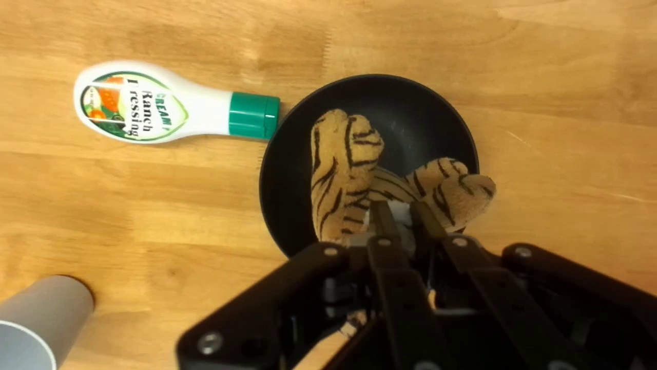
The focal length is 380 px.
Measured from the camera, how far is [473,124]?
1.129 ft

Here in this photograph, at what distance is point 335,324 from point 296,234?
7.75 inches

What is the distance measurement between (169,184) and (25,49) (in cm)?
15.0

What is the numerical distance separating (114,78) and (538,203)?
38.9 centimetres

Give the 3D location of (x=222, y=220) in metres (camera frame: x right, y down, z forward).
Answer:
(-0.100, 0.031, 0.352)

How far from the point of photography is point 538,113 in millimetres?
346

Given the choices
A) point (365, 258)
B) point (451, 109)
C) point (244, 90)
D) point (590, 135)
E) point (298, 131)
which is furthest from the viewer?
point (590, 135)

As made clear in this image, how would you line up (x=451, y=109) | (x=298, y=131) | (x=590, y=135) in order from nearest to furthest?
(x=451, y=109) → (x=298, y=131) → (x=590, y=135)

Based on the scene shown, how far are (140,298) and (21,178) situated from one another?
149 millimetres

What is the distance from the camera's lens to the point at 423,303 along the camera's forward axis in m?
0.090

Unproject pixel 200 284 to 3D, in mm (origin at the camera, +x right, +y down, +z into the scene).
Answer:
(-127, 96, 370)

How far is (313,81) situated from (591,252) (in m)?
0.338

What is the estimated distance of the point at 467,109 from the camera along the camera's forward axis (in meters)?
0.340

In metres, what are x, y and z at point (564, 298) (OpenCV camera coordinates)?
(0.066, 0.031, 0.106)

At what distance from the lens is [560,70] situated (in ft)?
1.103

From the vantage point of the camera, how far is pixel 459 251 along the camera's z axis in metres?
0.122

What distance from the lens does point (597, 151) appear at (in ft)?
1.188

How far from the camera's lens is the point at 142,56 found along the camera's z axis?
0.307m

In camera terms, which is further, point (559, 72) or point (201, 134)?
point (559, 72)

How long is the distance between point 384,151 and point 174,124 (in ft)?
0.583

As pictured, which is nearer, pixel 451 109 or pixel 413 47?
pixel 451 109

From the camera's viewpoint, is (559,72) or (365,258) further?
(559,72)

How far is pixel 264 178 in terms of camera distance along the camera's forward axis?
28.1cm
